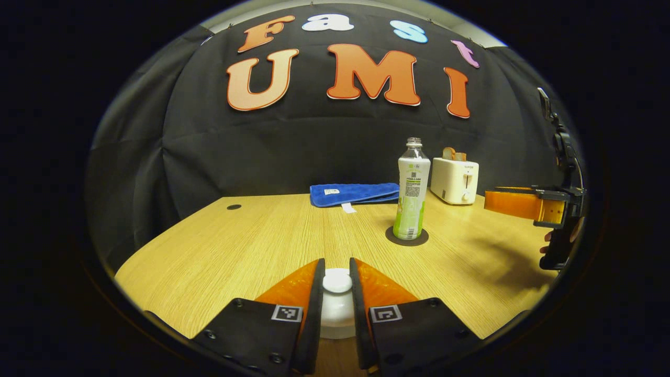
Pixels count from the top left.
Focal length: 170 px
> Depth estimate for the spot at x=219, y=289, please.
0.159 m
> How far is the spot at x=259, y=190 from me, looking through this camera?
0.618 m
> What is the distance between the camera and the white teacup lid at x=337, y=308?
0.084 m
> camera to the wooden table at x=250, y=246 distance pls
0.294 m
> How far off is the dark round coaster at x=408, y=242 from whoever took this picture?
0.295 m
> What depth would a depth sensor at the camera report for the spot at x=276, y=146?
0.564 m
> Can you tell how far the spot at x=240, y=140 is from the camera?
0.527 m
